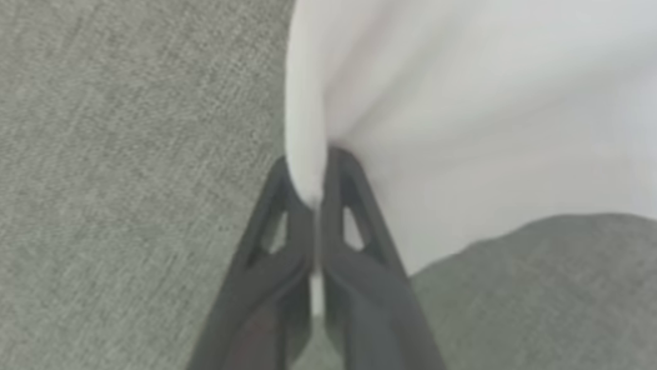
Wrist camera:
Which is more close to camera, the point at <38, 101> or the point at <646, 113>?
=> The point at <646, 113>
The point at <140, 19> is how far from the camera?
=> ~13cm
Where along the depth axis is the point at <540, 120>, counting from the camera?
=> ~11cm
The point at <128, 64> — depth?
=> ~13cm
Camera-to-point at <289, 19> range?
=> ~12cm
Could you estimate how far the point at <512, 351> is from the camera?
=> ~12cm
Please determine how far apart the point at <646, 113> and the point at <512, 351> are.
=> ~5cm
